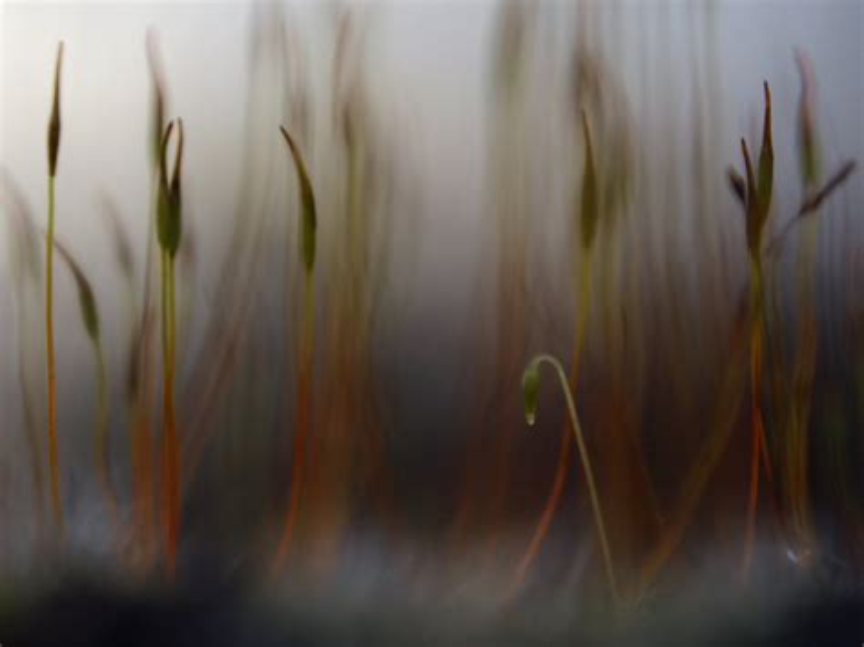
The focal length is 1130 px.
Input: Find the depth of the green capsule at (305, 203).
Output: Looks like 3.1 cm.
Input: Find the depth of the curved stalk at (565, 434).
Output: Looks like 3.0 cm.
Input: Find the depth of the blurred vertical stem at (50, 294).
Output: Looks like 3.1 cm.
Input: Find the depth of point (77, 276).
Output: Looks like 3.1 cm.
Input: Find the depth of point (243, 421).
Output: Looks like 3.1 cm.
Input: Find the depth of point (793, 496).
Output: Looks like 3.1 cm.
